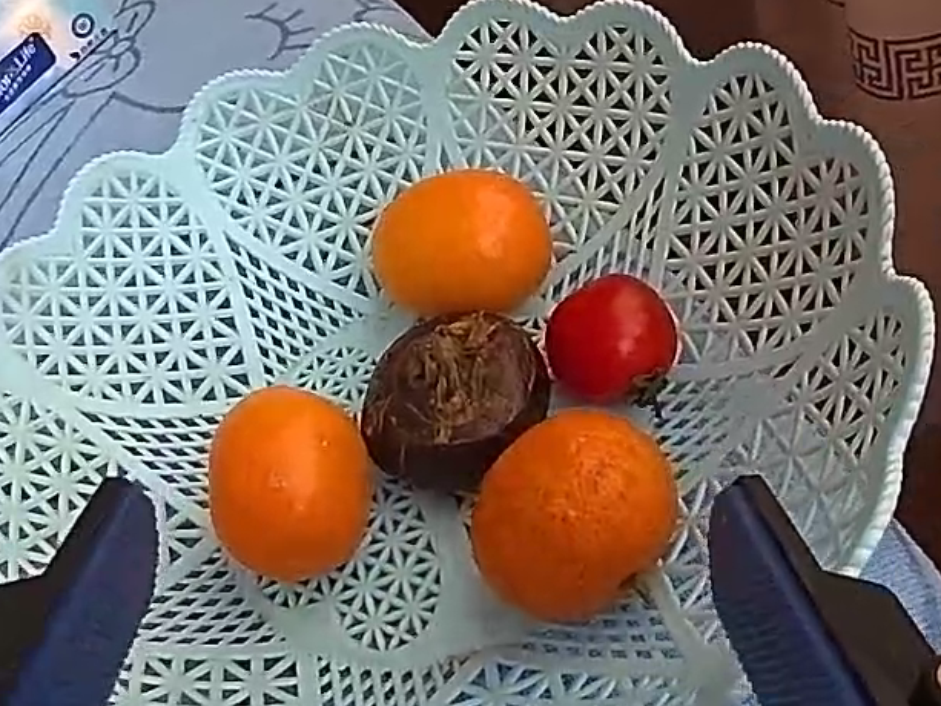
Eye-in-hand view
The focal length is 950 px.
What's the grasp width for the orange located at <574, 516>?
0.039 meters
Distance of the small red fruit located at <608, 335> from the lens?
0.196 meters
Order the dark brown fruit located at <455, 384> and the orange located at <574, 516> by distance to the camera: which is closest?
The orange
